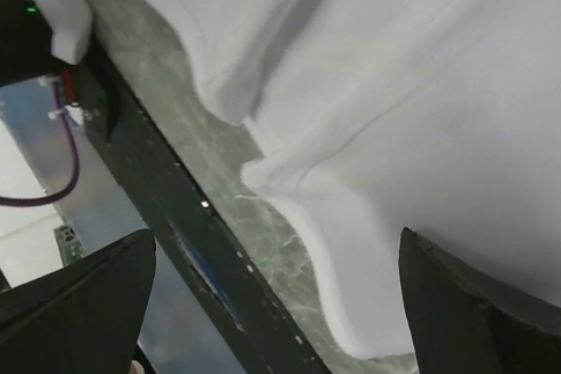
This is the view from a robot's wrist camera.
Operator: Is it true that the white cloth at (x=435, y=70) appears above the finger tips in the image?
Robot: Yes.
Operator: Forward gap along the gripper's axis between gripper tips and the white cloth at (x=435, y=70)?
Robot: Roughly 1 in ahead of the tips.
